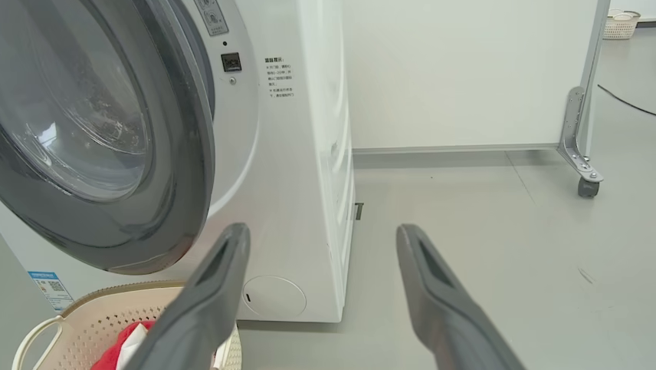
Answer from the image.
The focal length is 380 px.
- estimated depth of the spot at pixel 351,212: 0.86 meters
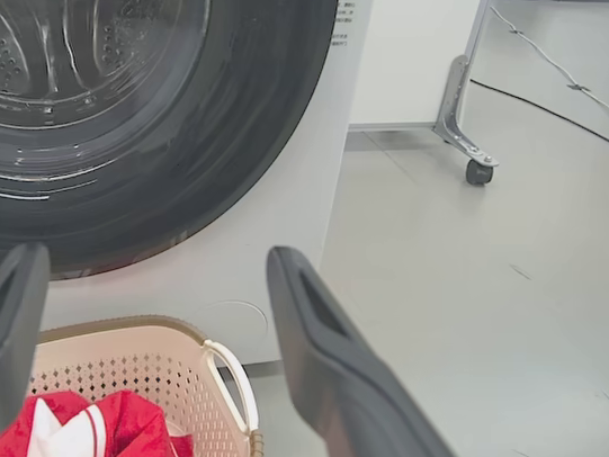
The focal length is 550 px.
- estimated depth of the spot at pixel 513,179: 1.29 meters
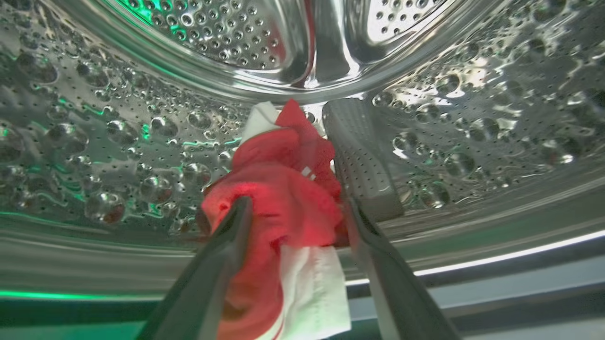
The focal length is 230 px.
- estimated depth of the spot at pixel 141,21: 0.21 meters
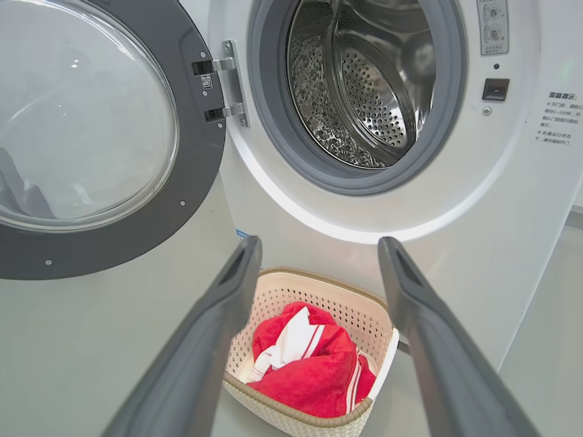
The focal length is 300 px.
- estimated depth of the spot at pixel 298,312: 0.53 meters
